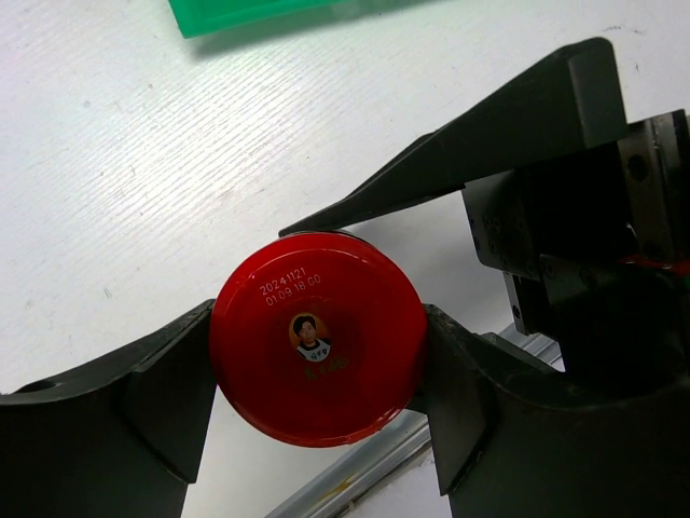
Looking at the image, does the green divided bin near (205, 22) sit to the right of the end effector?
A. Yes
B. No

B

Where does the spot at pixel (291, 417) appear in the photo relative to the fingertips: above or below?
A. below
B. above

A

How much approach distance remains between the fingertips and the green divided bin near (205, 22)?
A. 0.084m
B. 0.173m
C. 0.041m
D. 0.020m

B

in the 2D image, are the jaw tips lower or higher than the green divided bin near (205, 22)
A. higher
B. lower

B

